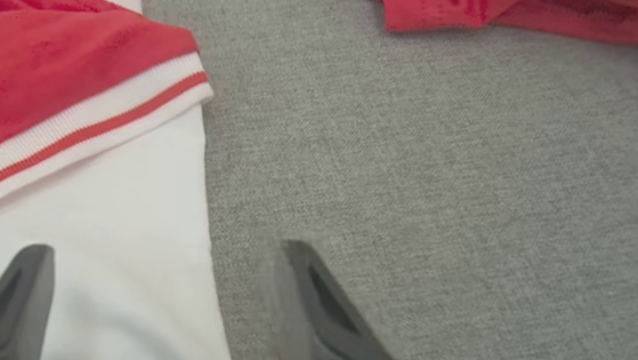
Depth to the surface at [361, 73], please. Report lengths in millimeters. The surface at [361, 73] sits about 195mm away.
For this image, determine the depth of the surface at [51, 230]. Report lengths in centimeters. 14.1cm, roughly.
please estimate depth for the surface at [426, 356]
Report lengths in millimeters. About 130mm.
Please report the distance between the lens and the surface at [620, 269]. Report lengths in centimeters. Estimated at 15.4cm.
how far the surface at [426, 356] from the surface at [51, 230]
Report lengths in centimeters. Straight line: 9.9cm.
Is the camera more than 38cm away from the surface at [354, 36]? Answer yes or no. No
